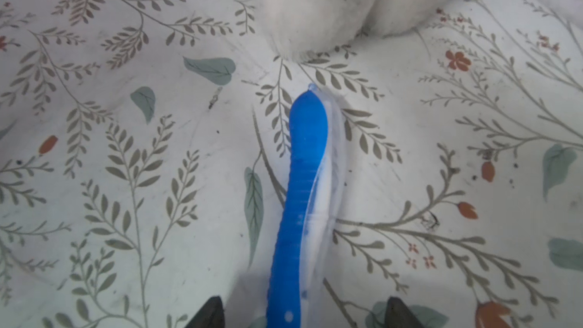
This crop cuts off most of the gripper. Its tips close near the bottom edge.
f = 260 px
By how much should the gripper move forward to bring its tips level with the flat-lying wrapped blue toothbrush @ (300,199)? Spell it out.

two centimetres

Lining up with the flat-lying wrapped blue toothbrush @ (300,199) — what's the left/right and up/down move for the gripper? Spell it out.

left by zero centimetres, then up by three centimetres

